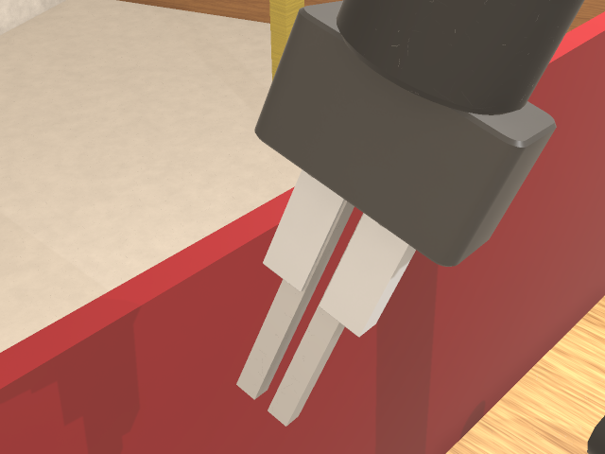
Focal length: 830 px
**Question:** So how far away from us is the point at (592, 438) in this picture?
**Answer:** 645 mm

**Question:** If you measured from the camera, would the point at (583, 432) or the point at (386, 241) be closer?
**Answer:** the point at (386, 241)

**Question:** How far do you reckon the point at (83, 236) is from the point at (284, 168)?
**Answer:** 704 mm

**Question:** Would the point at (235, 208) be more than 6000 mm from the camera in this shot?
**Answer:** no

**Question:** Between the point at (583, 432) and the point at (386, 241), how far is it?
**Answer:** 576 mm

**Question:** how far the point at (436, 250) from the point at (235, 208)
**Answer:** 2301 mm

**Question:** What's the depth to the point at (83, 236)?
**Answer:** 2459 mm

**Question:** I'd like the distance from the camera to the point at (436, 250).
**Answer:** 290 mm

